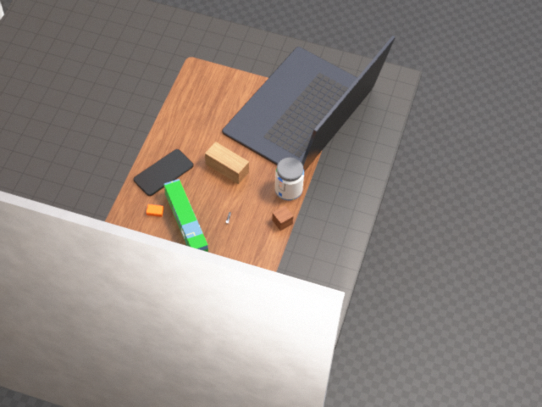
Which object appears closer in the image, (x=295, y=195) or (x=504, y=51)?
(x=295, y=195)

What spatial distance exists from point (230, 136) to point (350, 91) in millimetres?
358

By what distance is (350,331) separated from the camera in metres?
3.026

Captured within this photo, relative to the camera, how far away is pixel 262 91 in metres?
2.694

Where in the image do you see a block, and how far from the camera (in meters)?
(155, 210), 2.482 meters

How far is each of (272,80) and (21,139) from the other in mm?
669

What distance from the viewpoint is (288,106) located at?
2668mm

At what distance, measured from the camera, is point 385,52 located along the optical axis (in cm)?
254.2

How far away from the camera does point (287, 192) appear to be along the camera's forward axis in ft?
8.165

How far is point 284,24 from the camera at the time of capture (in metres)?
3.681

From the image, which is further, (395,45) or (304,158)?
(395,45)

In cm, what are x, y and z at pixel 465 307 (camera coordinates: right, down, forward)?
(58.6, 31.3, 307.9)

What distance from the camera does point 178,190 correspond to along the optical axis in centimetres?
247.7

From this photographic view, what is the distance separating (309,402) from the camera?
90.17 inches

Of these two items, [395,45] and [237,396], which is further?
[395,45]

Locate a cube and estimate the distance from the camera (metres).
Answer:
(282, 218), 2.452 metres

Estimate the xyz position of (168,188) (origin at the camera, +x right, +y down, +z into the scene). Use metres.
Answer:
(-0.250, -0.036, 2.479)

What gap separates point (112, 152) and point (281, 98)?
18.23 inches

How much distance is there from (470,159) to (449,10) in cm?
66.7
